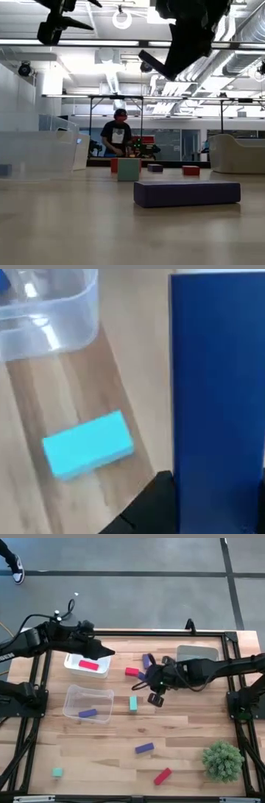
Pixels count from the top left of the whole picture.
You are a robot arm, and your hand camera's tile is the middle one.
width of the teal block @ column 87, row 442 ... 1.4 in
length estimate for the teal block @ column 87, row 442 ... 2.4 in
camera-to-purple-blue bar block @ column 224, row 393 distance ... 3.5 in
